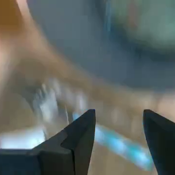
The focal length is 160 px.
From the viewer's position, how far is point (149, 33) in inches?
8.47

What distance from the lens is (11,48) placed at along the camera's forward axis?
8.77 inches

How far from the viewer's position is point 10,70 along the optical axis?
0.711 ft

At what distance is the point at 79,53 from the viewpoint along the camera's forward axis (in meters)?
0.222

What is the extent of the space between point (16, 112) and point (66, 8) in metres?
0.157

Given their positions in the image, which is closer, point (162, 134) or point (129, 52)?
point (162, 134)

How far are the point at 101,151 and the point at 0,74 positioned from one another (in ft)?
0.554

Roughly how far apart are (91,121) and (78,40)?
0.161 m

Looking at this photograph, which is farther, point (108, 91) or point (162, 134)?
point (108, 91)

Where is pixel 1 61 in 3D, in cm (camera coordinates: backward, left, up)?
(-22.2, 11.3, 3.5)

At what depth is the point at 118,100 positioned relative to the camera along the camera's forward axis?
0.221m

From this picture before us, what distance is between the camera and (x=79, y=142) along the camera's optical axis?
0.065 metres

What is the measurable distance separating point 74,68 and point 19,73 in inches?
2.80

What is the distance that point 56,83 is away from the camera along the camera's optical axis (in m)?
0.218

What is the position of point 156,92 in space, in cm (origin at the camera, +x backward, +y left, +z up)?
(-22.4, -10.3, -0.7)

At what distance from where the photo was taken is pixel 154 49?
0.724 feet

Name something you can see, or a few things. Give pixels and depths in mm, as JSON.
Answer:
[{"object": "silver fork", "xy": [115, 142], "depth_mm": 215}]
